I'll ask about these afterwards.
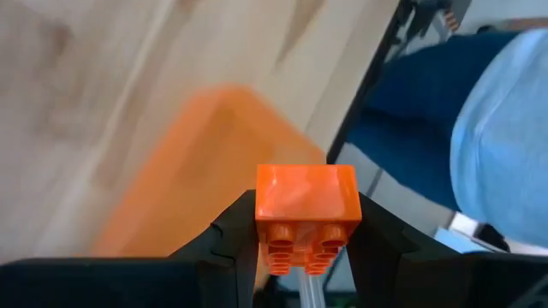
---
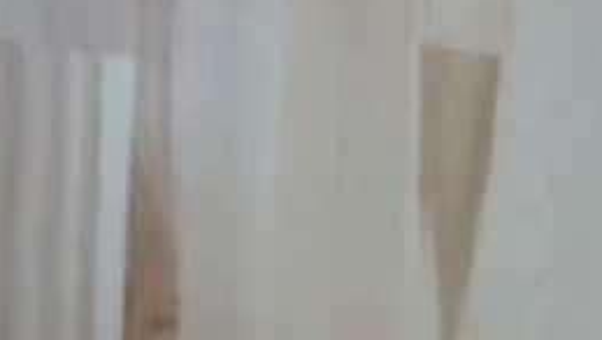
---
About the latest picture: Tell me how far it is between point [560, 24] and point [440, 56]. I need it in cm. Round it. around 6 cm
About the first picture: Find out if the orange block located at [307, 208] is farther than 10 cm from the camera no
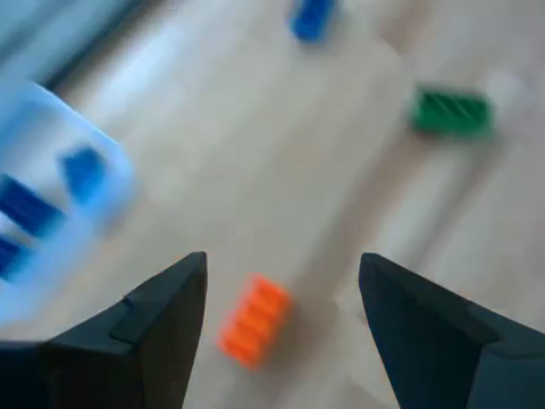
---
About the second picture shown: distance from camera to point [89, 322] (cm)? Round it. around 24 cm
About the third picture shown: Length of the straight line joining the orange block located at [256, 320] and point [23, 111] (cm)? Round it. around 33 cm
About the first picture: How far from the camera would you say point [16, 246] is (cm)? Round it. around 20 cm
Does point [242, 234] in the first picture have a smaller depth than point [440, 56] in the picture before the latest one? yes
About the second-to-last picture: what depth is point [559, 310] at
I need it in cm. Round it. around 27 cm
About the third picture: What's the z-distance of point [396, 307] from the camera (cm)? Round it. around 9 cm
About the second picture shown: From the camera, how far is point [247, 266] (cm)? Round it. around 25 cm
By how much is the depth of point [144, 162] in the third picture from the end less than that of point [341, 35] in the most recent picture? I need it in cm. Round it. 17 cm
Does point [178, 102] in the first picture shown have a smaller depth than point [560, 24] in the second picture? yes
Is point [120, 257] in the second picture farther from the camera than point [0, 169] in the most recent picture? no
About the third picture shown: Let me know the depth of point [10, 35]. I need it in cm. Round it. around 46 cm
